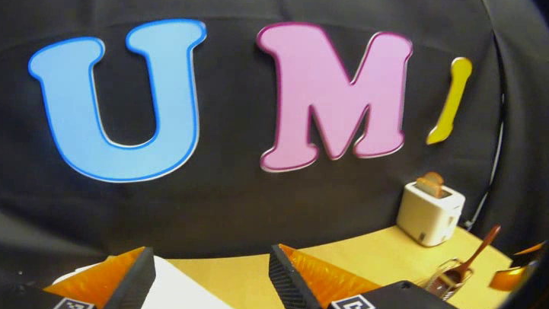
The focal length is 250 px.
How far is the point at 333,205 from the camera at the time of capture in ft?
1.890

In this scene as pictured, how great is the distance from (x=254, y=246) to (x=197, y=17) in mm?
579

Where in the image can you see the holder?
[446, 277]

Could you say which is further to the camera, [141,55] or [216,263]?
[216,263]

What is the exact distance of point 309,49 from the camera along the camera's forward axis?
0.381 m

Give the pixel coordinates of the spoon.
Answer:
(473, 254)

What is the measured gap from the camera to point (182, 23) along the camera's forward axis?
1.025 ft

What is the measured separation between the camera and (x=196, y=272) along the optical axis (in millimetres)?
556

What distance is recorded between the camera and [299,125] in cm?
43.9

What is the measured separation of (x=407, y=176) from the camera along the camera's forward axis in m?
0.624

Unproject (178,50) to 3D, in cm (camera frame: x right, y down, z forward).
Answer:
(-14.2, -18.7, 32.9)

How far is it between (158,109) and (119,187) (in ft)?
0.642

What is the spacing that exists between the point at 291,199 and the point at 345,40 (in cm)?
37.6

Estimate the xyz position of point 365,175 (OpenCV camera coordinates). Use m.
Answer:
(0.221, 0.057, 0.555)

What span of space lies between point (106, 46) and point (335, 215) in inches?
25.43

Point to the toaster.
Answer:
(429, 212)

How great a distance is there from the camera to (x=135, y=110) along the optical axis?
0.348 meters

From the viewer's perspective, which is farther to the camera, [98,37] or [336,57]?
[336,57]

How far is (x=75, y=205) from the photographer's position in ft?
1.263

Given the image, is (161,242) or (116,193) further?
(161,242)
